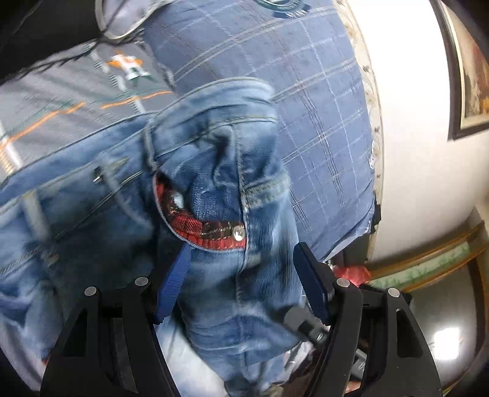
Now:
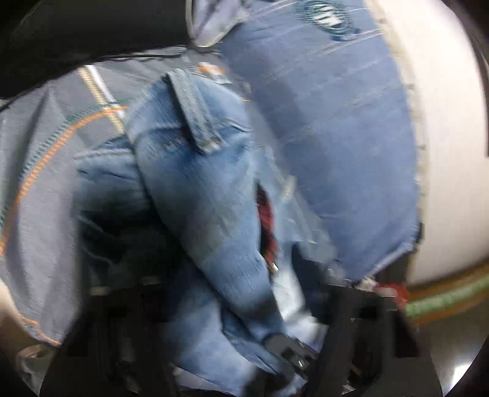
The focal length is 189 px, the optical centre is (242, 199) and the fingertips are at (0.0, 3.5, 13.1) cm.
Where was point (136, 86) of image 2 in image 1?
[25, 109]
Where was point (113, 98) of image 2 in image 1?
[3, 131]
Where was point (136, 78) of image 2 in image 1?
[29, 99]
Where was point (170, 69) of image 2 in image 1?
[70, 75]
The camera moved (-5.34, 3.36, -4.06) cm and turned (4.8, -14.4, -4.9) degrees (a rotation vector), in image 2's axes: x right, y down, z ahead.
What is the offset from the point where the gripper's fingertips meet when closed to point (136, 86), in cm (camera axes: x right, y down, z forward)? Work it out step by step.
Same point in image 1: (25, 109)
Lens distortion: too large to triangulate
Estimated depth ≈ 16.2 cm
Right of the camera ≈ -12.1 cm
Down from the camera ≈ -12.9 cm
From the fingertips = (right, down, depth) - fingertips = (-12.1, -12.9, 16.2) - (0.0, 3.5, 13.1) = (-12.1, -16.4, 3.1) cm
Between the fingers? no
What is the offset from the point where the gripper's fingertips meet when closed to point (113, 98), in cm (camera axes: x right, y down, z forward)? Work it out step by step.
Same point in image 1: (3, 131)
Lens distortion: too large to triangulate
Estimated depth ≈ 13.8 cm
Right of the camera ≈ -13.2 cm
Down from the camera ≈ -10.3 cm
From the fingertips = (right, down, depth) - fingertips = (-13.2, -10.3, 13.8) - (0.0, 3.5, 13.1) = (-13.2, -13.8, 0.7) cm
Between the fingers? no
